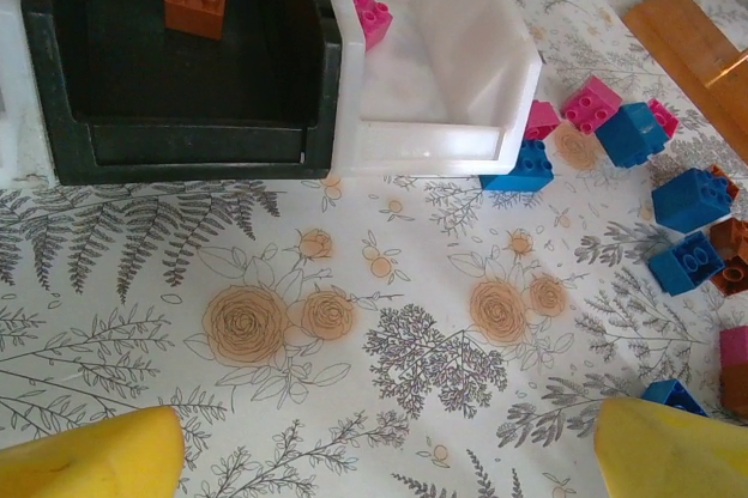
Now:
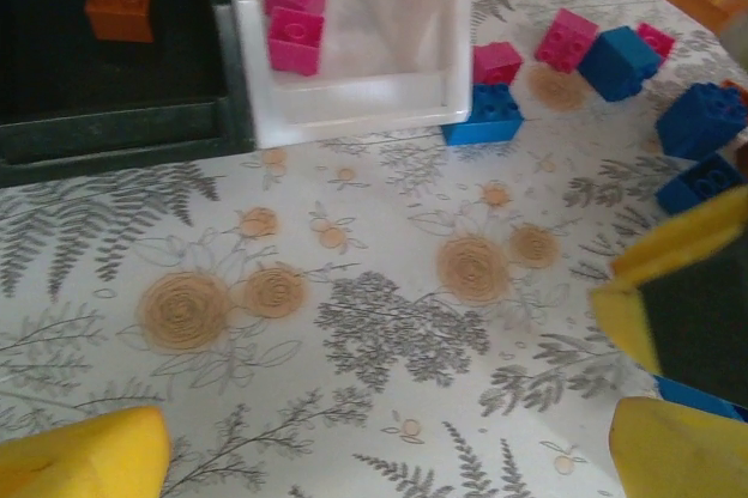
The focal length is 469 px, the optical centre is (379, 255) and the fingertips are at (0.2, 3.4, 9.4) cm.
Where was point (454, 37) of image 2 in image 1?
[519, 100]
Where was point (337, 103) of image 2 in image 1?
[406, 144]
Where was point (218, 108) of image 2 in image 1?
[305, 136]
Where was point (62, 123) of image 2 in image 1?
[159, 131]
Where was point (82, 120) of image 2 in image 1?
[177, 130]
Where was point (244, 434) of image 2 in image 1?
[299, 448]
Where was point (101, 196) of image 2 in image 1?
[168, 197]
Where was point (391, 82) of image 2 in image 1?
[457, 131]
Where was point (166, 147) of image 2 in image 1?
[249, 165]
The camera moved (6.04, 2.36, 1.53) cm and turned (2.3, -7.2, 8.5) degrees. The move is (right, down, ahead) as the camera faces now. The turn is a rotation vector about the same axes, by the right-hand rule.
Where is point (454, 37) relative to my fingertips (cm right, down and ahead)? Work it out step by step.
Match in image 1: (519, 100)
Lens distortion: small
Corrected for the turn = (519, 100) rotated by (-2.3, 7.2, -8.5) degrees = (559, 90)
Disparity in x = 559 - 454 = 105 px
Pixels from centre = 559 - 379 = 180 px
Depth = (focal length * move right - pixels from centre * move ahead) / disparity = (469 * 6.04 - 180 * 1.53) / 105 = (2832.76 - 275.4) / 105 = 2557.36 / 105 = 24.4 cm
Right of the camera: about 4.0 cm
Down from the camera: about -11.5 cm
Offset = (right, down, depth) - fingertips = (4.0, -11.5, 24.4) - (0.2, 3.4, 9.4) = (3.8, -14.9, 15.0) cm
Between the fingers? no
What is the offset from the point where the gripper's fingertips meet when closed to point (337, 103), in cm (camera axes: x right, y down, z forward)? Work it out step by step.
Match in image 1: (406, 144)
Lens distortion: small
Corrected for the turn = (406, 144) rotated by (-2.3, 7.2, -8.5) degrees = (450, 155)
Disparity in x = 450 - 337 = 113 px
Pixels from centre = 450 - 379 = 71 px
Depth = (focal length * move right - pixels from centre * move ahead) / disparity = (469 * 6.04 - 71 * 1.53) / 113 = (2832.76 - 108.63) / 113 = 2724.13 / 113 = 24.1 cm
Right of the camera = (x - centre x) * depth / focal length = (337 - 379) * 24.1 / 469 = -2.2 cm
Down from the camera = (y - centre y) * depth / focal length = (103 - 255) * 24.1 / 469 = -7.8 cm
Offset = (right, down, depth) - fingertips = (-2.2, -7.8, 24.1) - (0.2, 3.4, 9.4) = (-2.4, -11.2, 14.7) cm
Between the fingers? no
